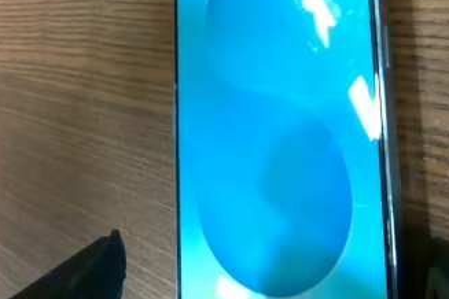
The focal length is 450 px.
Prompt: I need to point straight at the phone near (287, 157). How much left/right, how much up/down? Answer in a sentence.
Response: Centering the claw on the phone near (287, 157) means moving it 3 mm right and 11 mm up.

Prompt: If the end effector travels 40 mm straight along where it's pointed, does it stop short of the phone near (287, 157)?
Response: no

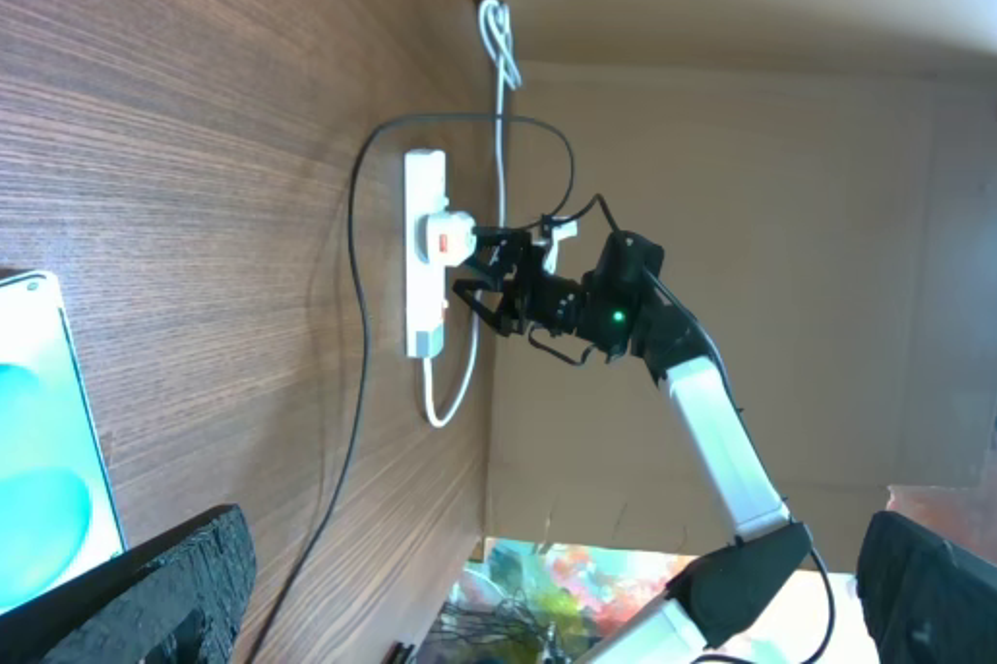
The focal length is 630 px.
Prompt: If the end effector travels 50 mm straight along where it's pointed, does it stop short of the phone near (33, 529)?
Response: yes

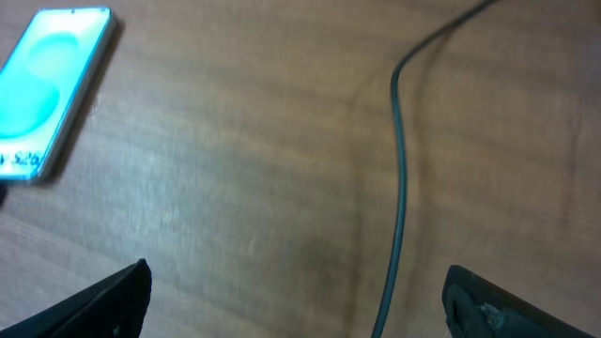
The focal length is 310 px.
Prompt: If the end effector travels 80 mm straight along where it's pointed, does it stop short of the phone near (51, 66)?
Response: yes

